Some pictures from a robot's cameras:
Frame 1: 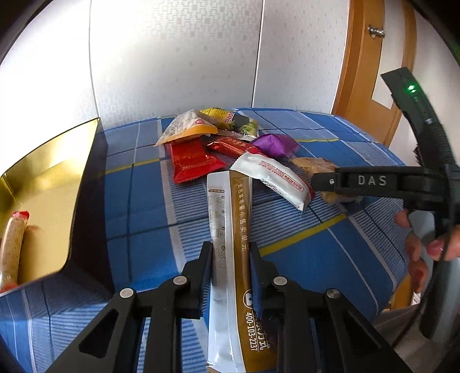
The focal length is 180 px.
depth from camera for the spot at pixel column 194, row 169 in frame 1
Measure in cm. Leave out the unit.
18.8
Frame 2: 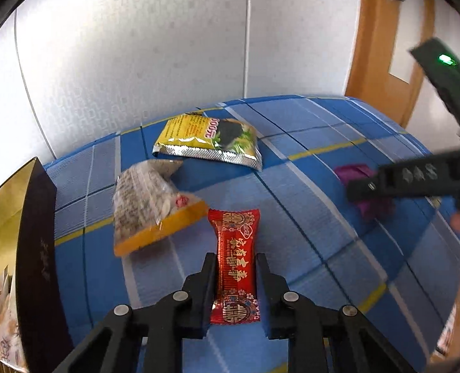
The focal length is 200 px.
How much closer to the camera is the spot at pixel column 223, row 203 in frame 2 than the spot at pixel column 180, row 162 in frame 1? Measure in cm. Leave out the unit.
3.1
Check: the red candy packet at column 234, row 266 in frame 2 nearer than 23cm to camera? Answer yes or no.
yes
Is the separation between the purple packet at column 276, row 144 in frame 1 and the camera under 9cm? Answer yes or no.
no
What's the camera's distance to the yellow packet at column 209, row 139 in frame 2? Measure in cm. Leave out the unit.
19.2
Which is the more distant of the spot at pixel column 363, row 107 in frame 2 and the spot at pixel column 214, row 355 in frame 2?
spot at pixel column 363, row 107 in frame 2
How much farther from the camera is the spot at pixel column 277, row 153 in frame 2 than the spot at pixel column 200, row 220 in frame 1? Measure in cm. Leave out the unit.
6.0
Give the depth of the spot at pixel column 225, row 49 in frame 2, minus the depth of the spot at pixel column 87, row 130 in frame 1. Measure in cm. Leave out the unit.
11.3
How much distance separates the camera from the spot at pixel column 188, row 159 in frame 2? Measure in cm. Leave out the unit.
20.2
